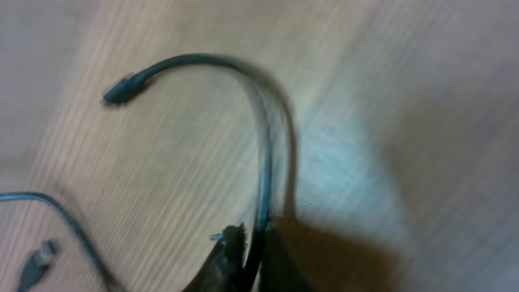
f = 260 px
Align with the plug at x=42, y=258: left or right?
Left.
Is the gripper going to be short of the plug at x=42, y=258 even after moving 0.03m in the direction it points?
Yes.
